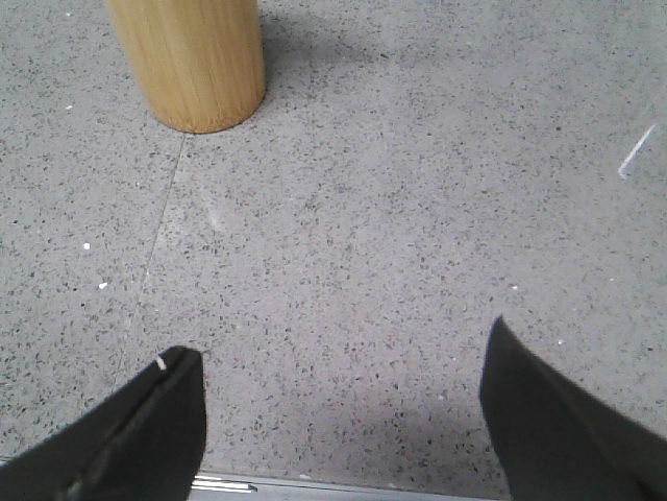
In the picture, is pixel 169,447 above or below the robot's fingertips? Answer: below
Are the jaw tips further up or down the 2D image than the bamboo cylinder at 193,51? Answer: down
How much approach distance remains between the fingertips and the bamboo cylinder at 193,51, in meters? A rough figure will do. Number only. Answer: 0.19
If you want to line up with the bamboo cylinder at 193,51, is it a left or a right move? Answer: left
